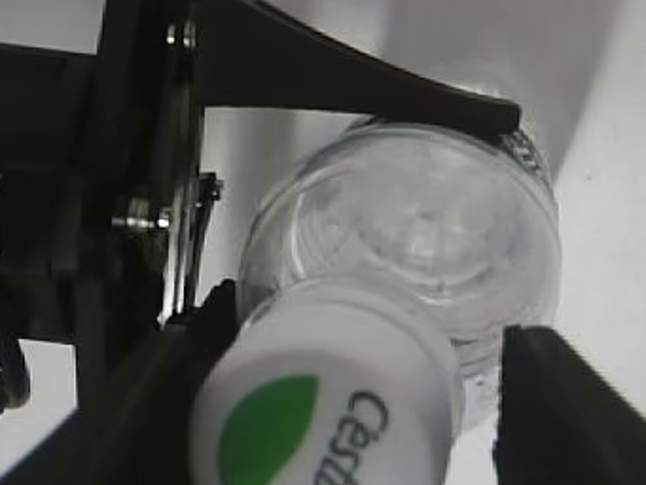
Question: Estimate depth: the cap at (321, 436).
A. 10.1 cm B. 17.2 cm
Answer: A

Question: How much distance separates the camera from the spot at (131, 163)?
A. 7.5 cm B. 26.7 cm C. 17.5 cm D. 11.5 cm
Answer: C

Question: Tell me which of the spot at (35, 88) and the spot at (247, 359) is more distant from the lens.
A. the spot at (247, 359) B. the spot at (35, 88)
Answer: B

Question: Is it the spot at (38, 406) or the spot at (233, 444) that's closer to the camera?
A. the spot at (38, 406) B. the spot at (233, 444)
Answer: B

